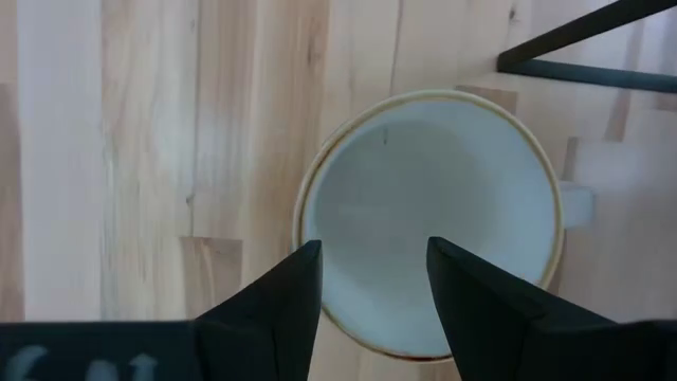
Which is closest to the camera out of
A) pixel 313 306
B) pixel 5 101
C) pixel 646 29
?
pixel 313 306

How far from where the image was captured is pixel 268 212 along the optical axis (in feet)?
0.74

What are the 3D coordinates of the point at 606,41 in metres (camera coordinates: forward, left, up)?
(0.235, -0.184, 0.106)

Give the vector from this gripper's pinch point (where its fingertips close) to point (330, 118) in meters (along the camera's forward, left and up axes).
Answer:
(0.112, 0.017, 0.068)

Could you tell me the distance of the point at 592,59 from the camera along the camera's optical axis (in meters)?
0.24

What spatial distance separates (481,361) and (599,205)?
242mm

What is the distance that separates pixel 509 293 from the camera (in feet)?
0.22

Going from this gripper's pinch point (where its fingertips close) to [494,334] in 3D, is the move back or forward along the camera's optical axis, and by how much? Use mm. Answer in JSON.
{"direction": "back", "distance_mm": 41}

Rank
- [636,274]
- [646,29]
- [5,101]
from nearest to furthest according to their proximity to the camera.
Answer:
[5,101]
[646,29]
[636,274]

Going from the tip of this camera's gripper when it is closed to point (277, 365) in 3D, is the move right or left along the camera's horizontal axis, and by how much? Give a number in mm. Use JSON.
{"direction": "left", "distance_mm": 21}

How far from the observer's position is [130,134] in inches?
8.22

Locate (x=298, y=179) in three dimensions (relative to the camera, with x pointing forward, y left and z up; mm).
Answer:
(225, 28, 10)

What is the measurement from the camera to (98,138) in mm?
207

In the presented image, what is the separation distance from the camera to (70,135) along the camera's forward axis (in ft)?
0.67

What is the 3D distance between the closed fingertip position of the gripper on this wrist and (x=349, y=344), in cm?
16.3

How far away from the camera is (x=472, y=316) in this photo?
3.04 inches

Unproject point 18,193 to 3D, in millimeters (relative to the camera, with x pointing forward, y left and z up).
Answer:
(206, 196, 1)

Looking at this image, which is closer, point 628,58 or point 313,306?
point 313,306

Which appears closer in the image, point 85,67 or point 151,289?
point 85,67

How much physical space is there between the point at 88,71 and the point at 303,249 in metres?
0.20

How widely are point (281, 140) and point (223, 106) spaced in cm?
4.1

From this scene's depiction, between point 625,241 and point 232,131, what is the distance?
299 millimetres

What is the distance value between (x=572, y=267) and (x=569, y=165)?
0.255 ft

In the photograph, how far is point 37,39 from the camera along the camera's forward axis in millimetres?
195

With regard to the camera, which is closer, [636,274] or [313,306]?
[313,306]

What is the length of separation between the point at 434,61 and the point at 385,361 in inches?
8.39

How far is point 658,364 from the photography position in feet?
0.12
